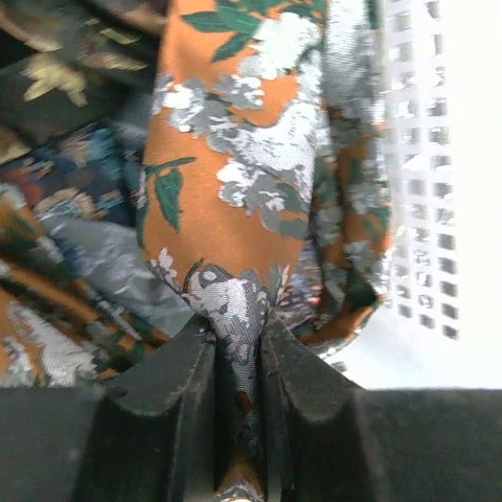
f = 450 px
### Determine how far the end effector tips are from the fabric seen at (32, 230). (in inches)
3.8 inches

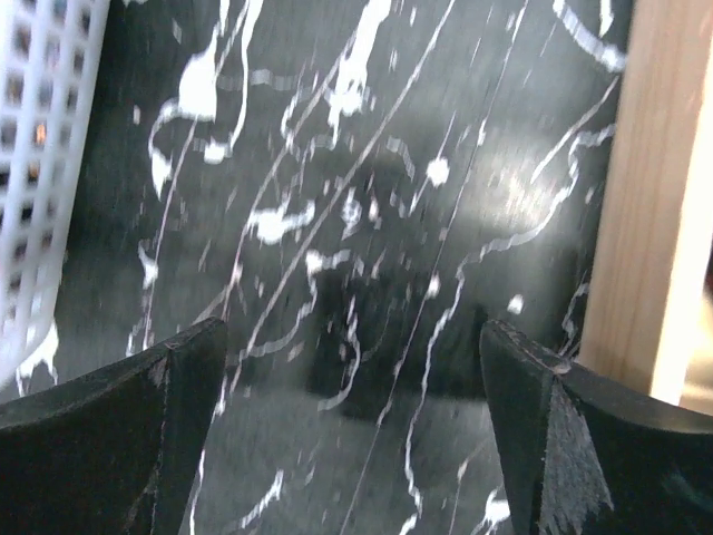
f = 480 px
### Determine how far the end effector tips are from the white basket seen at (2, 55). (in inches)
4.2 inches

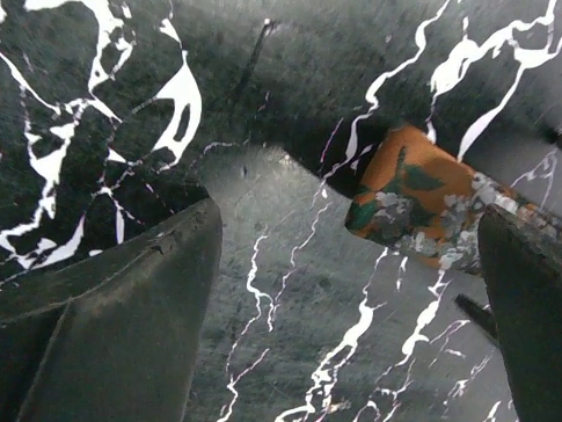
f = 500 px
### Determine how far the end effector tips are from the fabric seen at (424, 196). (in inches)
1.0 inches

